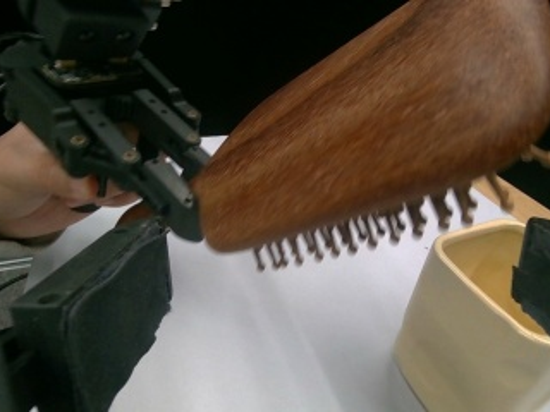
| depth reading for the cream cup at (480, 335) | 6.9 in |
| d_depth(the point at (294, 354), the point at (447, 333)) | 2.8 in |
| nearer of the point at (31, 163) and the point at (110, 297) | the point at (110, 297) |
| the point at (308, 385) rearward offset from the point at (23, 78) | 2.6 in |
| Distance (the cream cup at (480, 335), the point at (294, 354)) | 5.3 in |
| Euclidean the point at (308, 385)–the point at (110, 297) | 8.4 in |
